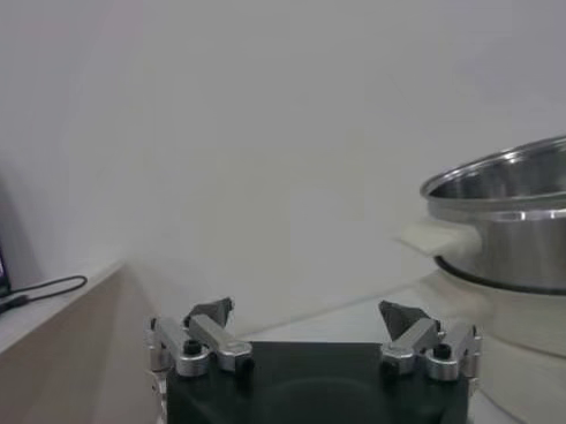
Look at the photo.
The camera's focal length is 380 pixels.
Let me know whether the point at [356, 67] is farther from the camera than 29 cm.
yes
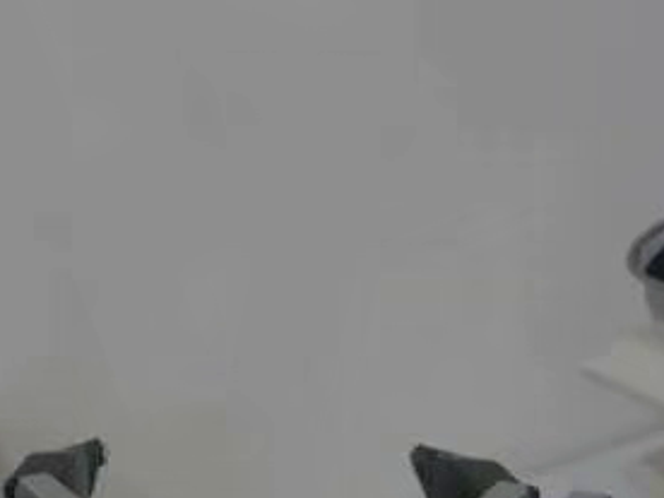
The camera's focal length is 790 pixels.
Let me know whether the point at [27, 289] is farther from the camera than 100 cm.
no
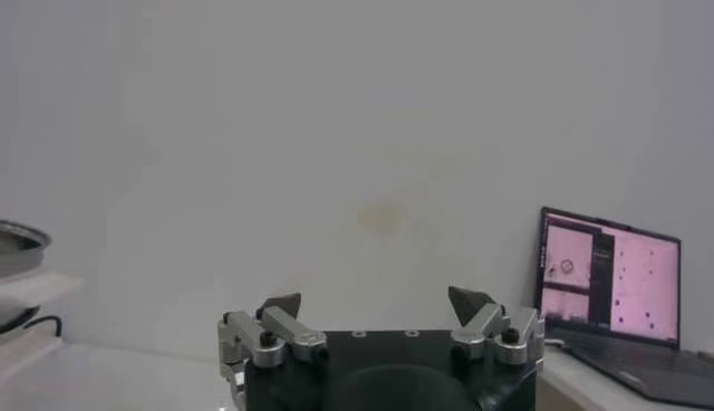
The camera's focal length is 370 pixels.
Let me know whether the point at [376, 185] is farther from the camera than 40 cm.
yes
